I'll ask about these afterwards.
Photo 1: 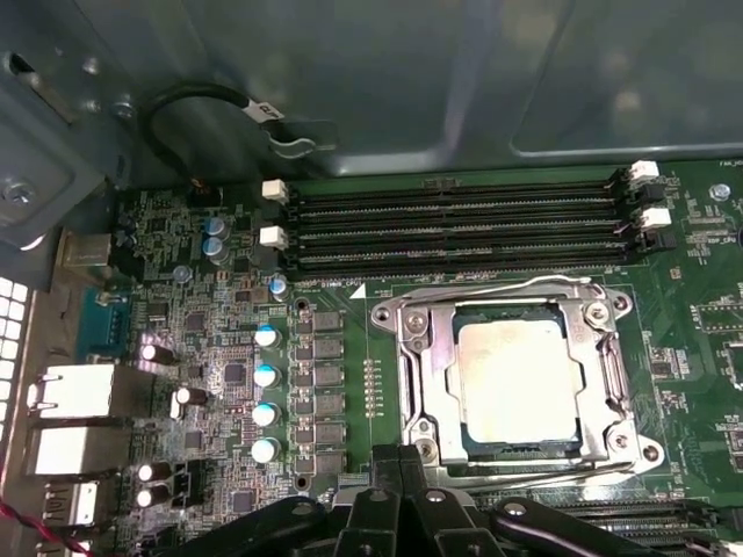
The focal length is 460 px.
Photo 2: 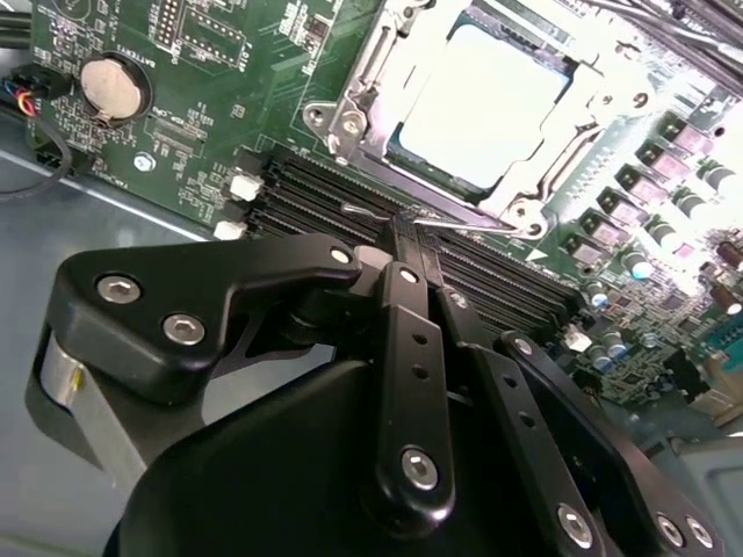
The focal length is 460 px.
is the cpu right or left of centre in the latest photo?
right
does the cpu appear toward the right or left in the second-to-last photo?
right
